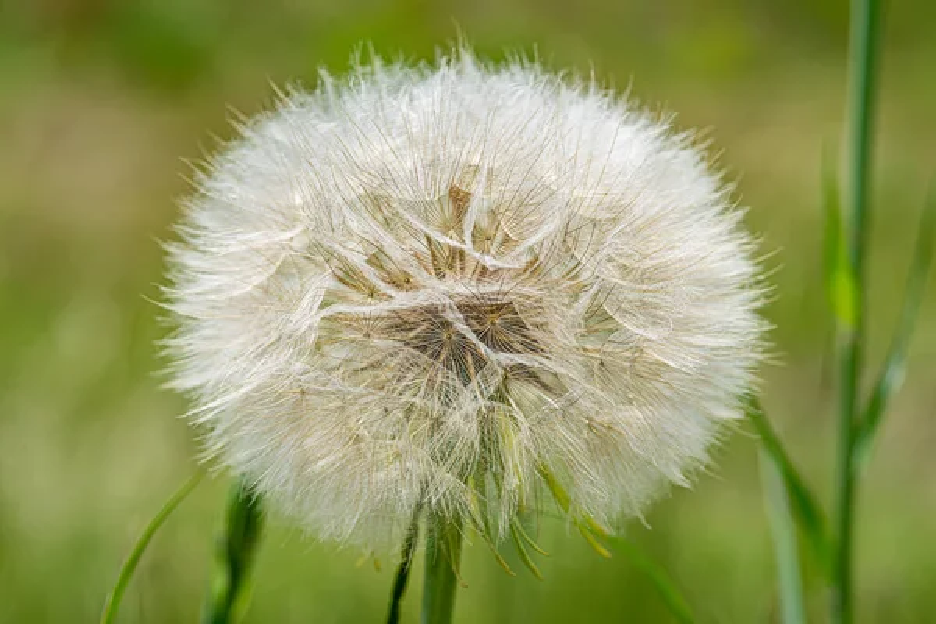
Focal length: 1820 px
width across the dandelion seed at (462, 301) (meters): 0.085
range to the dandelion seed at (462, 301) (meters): 0.260
